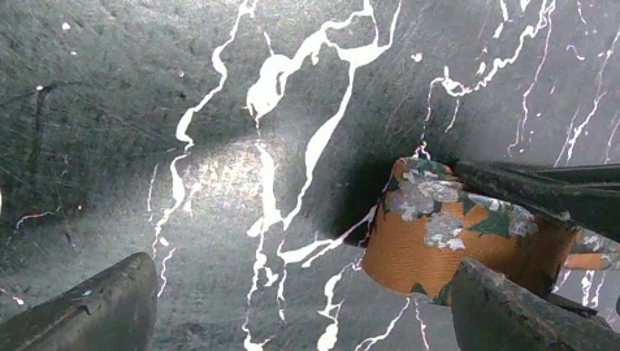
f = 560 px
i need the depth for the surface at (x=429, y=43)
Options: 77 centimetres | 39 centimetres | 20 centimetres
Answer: 20 centimetres
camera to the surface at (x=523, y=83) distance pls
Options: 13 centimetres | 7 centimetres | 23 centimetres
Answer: 23 centimetres
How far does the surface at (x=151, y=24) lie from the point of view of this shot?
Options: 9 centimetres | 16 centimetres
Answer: 16 centimetres
